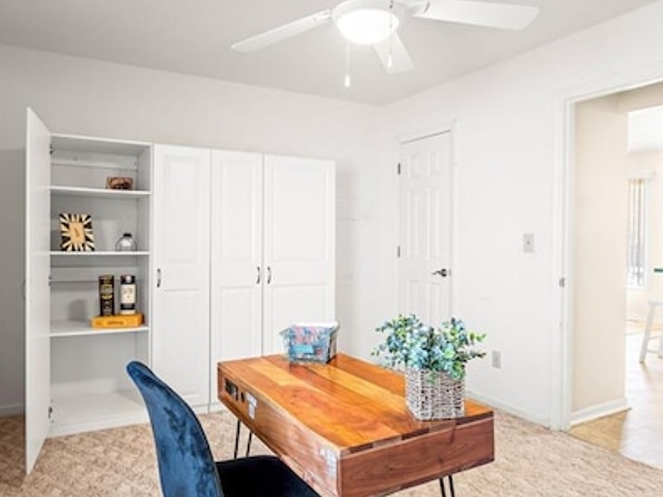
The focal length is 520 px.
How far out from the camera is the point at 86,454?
2.87 meters

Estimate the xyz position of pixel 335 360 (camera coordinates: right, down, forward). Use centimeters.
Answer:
(1, 45, 210)

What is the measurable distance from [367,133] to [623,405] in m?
3.03

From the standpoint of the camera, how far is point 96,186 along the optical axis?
143 inches

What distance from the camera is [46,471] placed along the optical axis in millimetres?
2644

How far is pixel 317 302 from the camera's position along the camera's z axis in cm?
409

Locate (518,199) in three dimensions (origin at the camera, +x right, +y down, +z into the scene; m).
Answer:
(1.26, -0.33, 3.57)

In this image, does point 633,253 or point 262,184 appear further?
point 633,253

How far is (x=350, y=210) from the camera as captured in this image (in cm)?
481

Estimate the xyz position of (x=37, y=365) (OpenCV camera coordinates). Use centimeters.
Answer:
(-160, 63, 272)

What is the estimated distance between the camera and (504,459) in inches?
116

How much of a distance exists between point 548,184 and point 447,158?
38.4 inches

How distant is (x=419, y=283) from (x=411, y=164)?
1.04 m

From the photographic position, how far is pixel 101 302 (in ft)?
11.5

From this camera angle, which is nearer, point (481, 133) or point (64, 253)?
point (64, 253)

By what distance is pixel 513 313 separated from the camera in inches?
143

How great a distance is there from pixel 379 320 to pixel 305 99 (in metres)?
2.12

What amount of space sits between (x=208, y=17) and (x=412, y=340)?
7.72 ft

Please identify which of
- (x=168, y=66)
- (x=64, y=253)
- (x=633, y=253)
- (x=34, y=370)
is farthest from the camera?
(x=633, y=253)

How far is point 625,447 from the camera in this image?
3190 millimetres

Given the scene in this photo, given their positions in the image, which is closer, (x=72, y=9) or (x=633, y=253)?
(x=72, y=9)

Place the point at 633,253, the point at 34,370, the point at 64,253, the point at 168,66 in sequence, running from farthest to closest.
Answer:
the point at 633,253 > the point at 168,66 > the point at 64,253 > the point at 34,370

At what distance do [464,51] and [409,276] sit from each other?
75.5 inches
